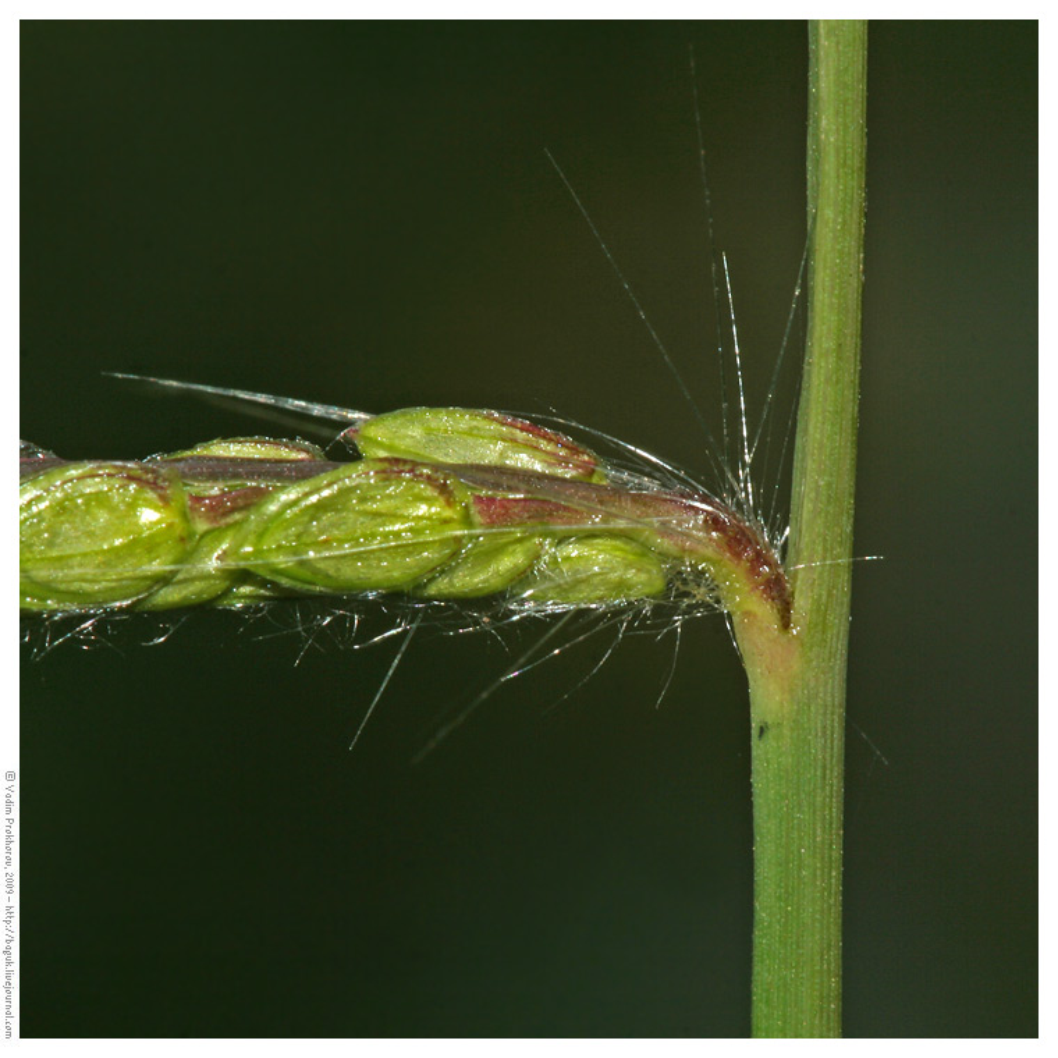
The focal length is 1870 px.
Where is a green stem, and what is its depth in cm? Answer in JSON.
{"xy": [820, 585], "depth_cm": 2.4}
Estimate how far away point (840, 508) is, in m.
0.024
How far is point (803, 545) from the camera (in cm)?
2.4
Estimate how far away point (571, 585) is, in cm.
2.4
